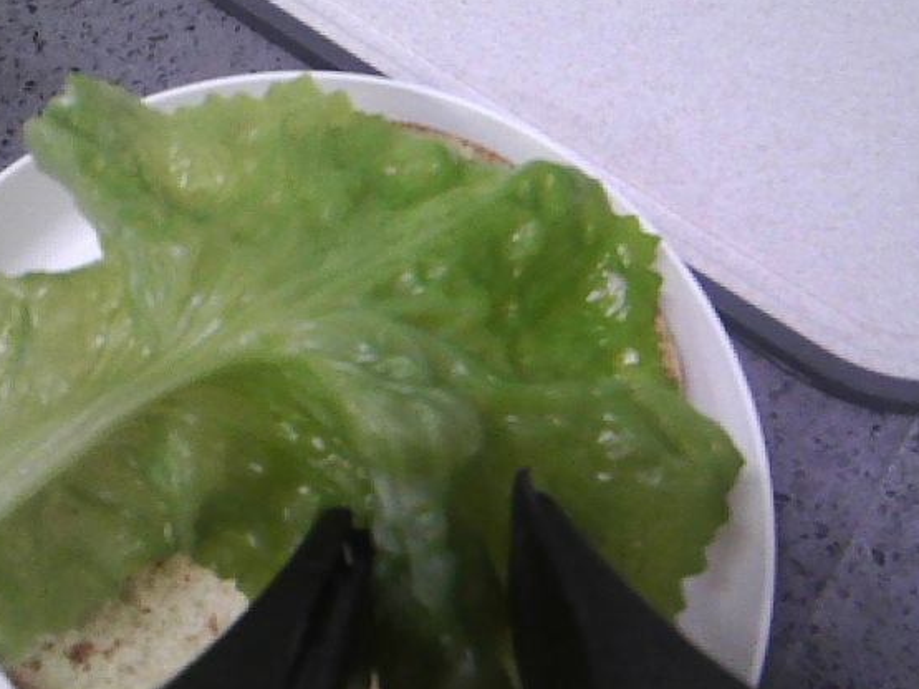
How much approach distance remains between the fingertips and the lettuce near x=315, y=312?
12 mm
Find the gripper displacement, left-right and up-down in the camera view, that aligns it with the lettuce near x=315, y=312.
19 mm left / 34 mm up
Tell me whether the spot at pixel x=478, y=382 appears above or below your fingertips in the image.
above
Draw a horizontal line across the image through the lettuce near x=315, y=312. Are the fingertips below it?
yes
